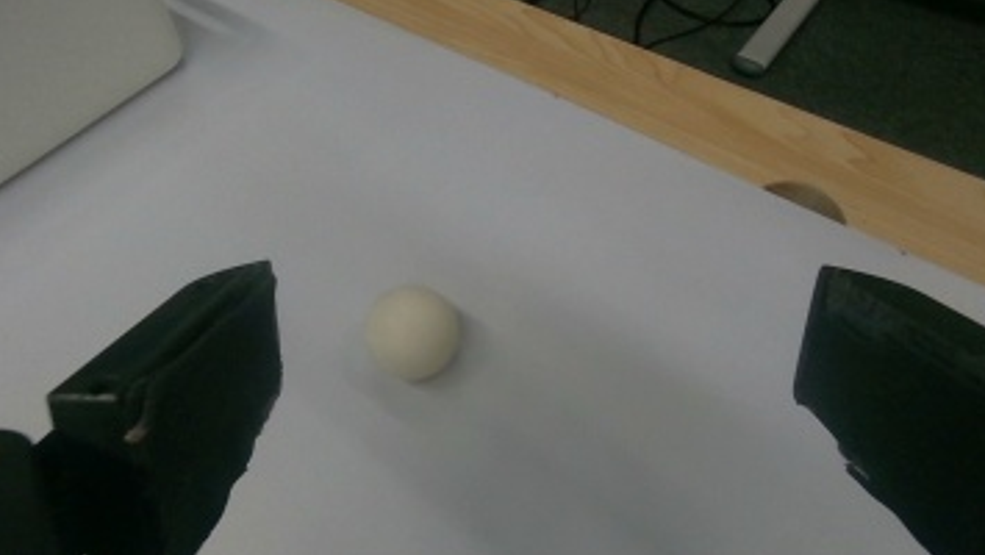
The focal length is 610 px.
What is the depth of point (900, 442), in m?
0.072
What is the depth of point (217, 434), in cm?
7.2
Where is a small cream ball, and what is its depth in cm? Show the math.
Location: (414, 323)
Edge pixels: (367, 333), (459, 333)
Size in the image = 459 - 367 = 92 px
Actual size ≈ 3.8 cm
Distance from the camera = focal length × actual size / size in the image = 610 × 3.8 / 92 = 25.2 cm
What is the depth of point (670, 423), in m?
0.256
